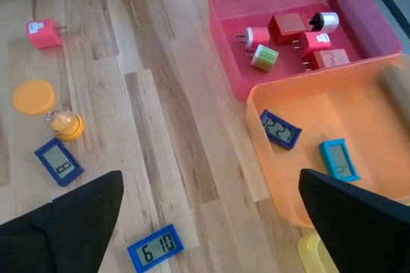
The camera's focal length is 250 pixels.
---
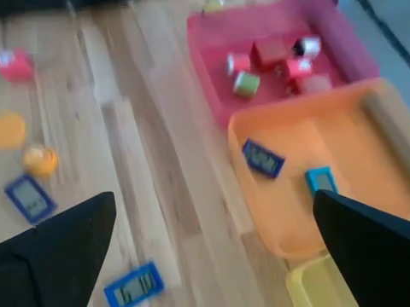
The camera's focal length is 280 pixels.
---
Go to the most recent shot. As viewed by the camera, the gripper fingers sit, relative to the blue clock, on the right.
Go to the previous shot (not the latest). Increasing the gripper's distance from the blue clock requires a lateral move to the right.
